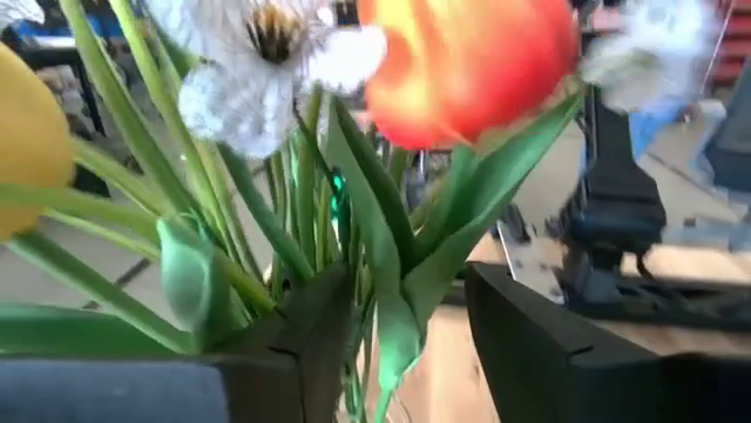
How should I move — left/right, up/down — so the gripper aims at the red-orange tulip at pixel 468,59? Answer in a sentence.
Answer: In the wrist camera view, aligning the jaws with the red-orange tulip at pixel 468,59 takes a move of 0.007 m to the right and 0.058 m up.
